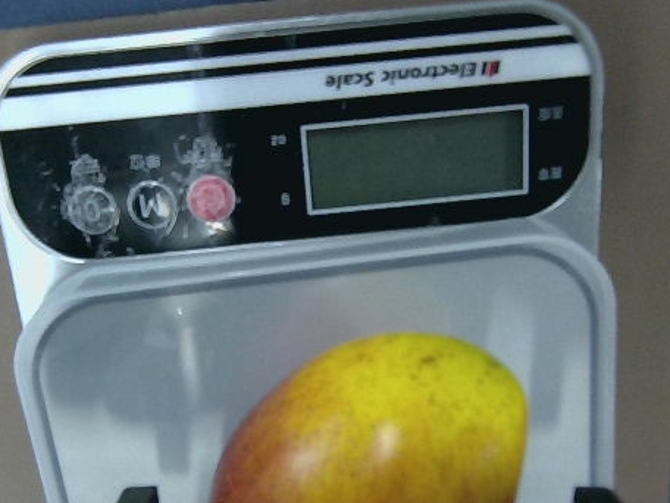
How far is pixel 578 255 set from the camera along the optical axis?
0.179 m

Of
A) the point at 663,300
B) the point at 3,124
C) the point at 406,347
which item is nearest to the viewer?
the point at 406,347

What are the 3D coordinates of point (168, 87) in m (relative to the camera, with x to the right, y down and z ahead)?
(-0.043, -0.042, 0.176)

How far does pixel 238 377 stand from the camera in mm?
184

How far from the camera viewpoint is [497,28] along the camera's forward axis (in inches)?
7.11

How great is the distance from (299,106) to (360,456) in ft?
0.307

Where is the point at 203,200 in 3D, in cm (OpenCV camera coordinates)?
(-3.5, -1.4, 18.3)

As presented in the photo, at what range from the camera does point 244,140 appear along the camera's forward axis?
0.593 feet

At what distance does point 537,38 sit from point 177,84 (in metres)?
0.093

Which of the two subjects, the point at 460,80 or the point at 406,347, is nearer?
the point at 406,347

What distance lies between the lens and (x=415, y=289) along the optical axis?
0.595 feet

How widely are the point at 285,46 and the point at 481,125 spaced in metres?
0.055

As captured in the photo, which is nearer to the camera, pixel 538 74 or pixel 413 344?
pixel 413 344

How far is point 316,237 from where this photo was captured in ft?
0.618

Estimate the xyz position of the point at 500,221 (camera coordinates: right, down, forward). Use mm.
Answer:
(45, -8, 190)

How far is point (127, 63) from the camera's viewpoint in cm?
17.4

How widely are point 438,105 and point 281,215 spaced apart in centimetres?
5.0

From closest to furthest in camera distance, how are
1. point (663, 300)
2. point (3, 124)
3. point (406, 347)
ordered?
point (406, 347)
point (3, 124)
point (663, 300)

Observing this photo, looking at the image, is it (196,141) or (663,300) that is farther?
(663,300)

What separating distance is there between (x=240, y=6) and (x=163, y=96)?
0.031 m

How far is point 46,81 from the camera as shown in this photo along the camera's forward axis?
17.4 centimetres

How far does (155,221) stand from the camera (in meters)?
0.183

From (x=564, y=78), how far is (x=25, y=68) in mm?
139
